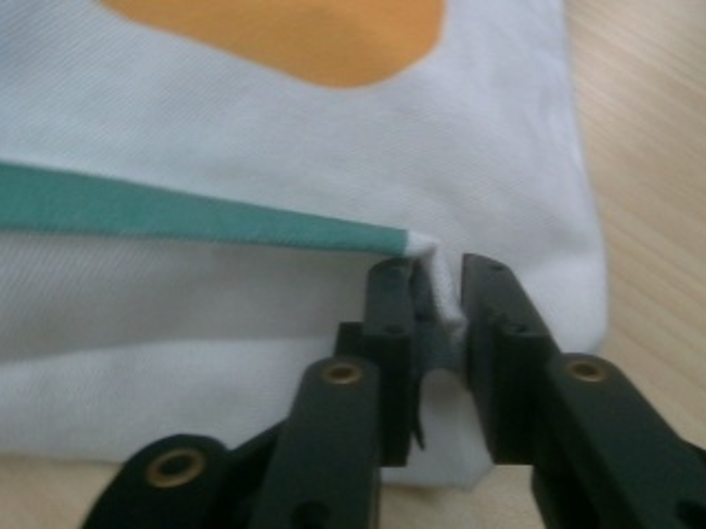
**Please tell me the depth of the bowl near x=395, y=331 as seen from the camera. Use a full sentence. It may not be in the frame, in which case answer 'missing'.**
missing

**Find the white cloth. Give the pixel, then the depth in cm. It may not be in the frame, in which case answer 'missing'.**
x=254, y=320, 12.4 cm

